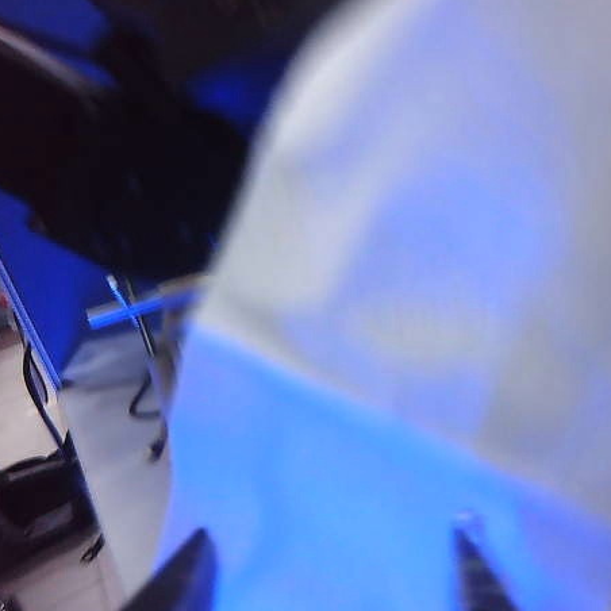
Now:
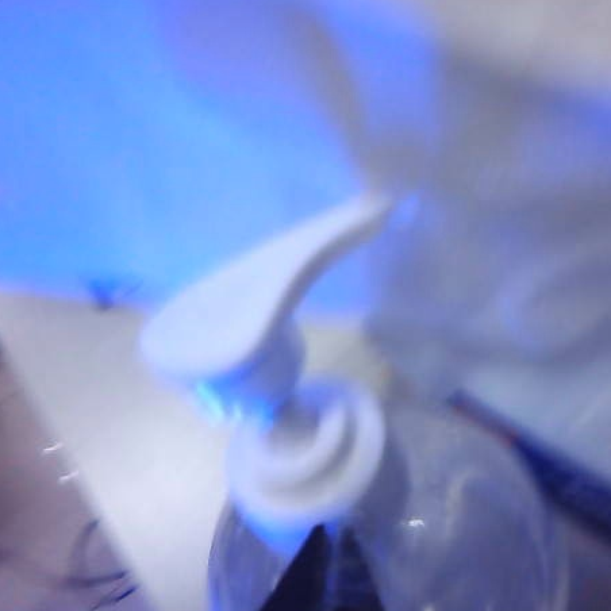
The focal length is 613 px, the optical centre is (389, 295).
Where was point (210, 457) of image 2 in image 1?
out of view
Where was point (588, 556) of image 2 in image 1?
out of view
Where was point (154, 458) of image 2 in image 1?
out of view
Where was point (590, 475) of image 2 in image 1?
out of view
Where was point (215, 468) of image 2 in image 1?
out of view
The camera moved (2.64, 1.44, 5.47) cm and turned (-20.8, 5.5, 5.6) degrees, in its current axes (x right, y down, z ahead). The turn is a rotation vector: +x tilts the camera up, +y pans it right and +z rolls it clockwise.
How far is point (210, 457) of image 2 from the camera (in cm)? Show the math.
Same point in image 1: out of view, so can't triangulate
Depth: about 26.7 cm
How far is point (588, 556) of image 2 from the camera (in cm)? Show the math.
Same point in image 1: out of view, so can't triangulate
Depth: about 20.2 cm
